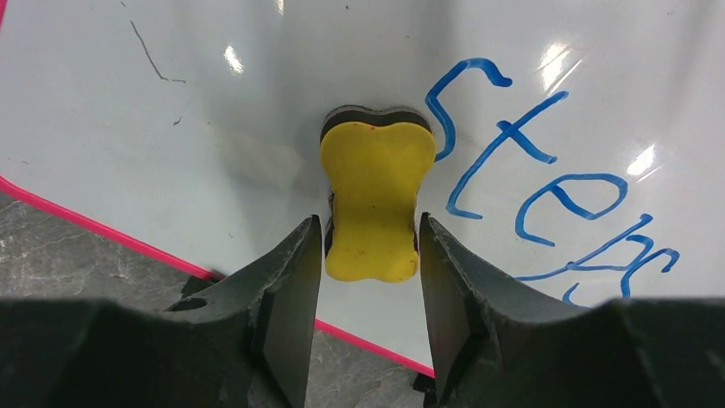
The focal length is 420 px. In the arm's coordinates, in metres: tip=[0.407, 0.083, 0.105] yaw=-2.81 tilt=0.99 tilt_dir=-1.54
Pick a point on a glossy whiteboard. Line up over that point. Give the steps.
Glossy whiteboard: at (584, 62)
Spot straight below the gripper: (370, 226)
Error right in the image ≈ 0.060 m
Error up in the image ≈ 0.055 m
Image right, in the arm's axes = (cos(yaw), sin(yaw)) = (cos(-2.81), sin(-2.81)) = (-0.946, -0.326)
Image up, in the arm's axes = (-sin(yaw), cos(yaw)) = (0.326, -0.946)
Move = error right × image right + error up × image up = 0.060 × (-0.946, -0.326) + 0.055 × (0.326, -0.946) = (-0.039, -0.072) m
Goal = tip + move = (0.407, 0.083) + (-0.039, -0.072) = (0.368, 0.011) m
Distance to move = √((-0.039)² + (-0.072)²) = 0.082 m
Lined up before the move (within 0.02 m)? 0.082 ≥ 0.02, so no
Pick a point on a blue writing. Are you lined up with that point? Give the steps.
Blue writing: at (554, 188)
Spot straight below the gripper: (370, 226)
Error right in the image ≈ 0.074 m
Error up in the image ≈ 0.013 m
Image right, in the arm's axes = (cos(yaw), sin(yaw)) = (cos(-2.81), sin(-2.81)) = (-0.946, -0.326)
Image up, in the arm's axes = (-sin(yaw), cos(yaw)) = (0.326, -0.946)
Move = error right × image right + error up × image up = 0.074 × (-0.946, -0.326) + 0.013 × (0.326, -0.946) = (-0.066, -0.036) m
Goal = tip + move = (0.407, 0.083) + (-0.066, -0.036) = (0.341, 0.047) m
Distance to move = √((-0.066)² + (-0.036)²) = 0.075 m
Lined up (within 0.02 m)? 0.075 ≥ 0.02, so no
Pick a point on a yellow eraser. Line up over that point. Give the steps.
Yellow eraser: at (378, 145)
Spot straight below the gripper: (370, 226)
Error right in the image ≈ -0.004 m
Error up in the image ≈ 0.027 m
Image right, in the arm's axes = (cos(yaw), sin(yaw)) = (cos(-2.81), sin(-2.81)) = (-0.946, -0.326)
Image up, in the arm's axes = (-sin(yaw), cos(yaw)) = (0.326, -0.946)
Move = error right × image right + error up × image up = -0.004 × (-0.946, -0.326) + 0.027 × (0.326, -0.946) = (0.013, -0.024) m
Goal = tip + move = (0.407, 0.083) + (0.013, -0.024) = (0.420, 0.059) m
Distance to move = √(0.013² + (-0.024)²) = 0.027 m
Lined up before the move (within 0.02 m)? 0.027 ≥ 0.02, so no
